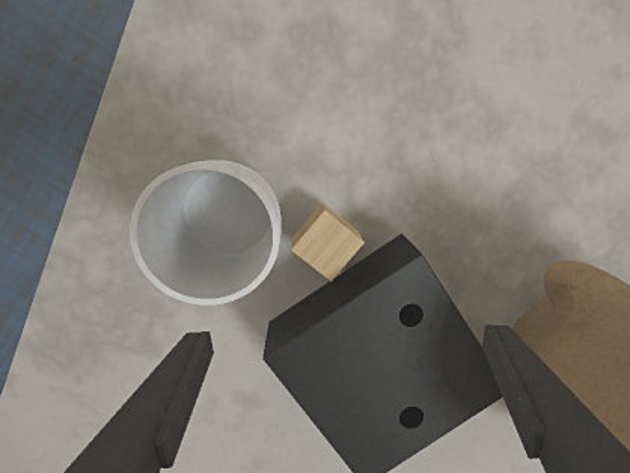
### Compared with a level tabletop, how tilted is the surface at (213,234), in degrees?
0

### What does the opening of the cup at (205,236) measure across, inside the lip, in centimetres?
4.7

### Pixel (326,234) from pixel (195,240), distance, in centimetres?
6.3

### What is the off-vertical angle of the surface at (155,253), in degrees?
1

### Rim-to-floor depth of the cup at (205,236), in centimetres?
5.0

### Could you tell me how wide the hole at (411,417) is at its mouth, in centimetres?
1.1

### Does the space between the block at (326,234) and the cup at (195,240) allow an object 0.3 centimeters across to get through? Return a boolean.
True

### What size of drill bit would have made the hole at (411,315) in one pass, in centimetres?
1.1

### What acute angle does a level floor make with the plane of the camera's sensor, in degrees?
13

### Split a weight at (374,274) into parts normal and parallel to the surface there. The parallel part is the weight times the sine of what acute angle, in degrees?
89

